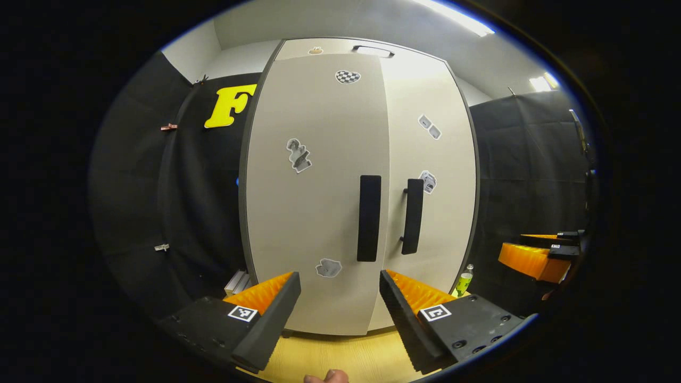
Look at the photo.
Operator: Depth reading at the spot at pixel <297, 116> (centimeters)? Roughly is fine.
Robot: approximately 24 cm
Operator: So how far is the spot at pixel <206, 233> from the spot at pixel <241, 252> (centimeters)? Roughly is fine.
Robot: approximately 22 cm
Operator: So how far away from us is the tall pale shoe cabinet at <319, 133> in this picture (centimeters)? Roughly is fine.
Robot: approximately 23 cm
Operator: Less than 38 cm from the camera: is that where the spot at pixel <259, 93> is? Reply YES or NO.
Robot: YES
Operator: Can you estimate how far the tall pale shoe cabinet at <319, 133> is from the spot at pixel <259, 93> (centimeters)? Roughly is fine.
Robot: approximately 16 cm
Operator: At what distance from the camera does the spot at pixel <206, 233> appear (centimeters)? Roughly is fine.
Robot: approximately 64 cm
